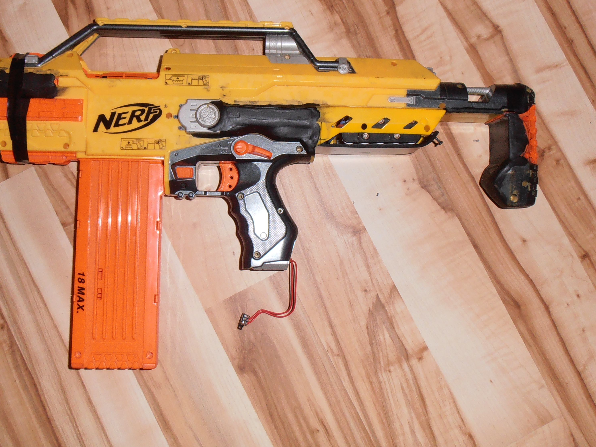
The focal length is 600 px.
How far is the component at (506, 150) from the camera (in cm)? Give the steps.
Endpoints: (508, 112), (508, 208)
Actual size: about 10.1 cm
Size in pixels = 208 - 112 = 96 px
Distance from the camera = focal length * actual size / size in pixels = 600 * 10.1 / 96 = 63.1 cm
